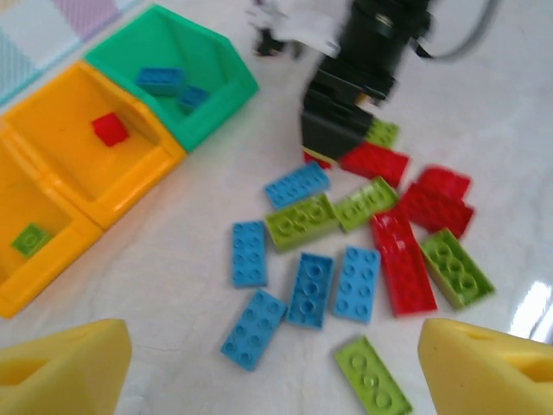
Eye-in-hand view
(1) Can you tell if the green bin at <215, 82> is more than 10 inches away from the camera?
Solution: yes
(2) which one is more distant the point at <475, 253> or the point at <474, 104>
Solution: Looks like the point at <474, 104>.
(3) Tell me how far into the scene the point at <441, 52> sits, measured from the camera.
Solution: That's 17.0 inches.
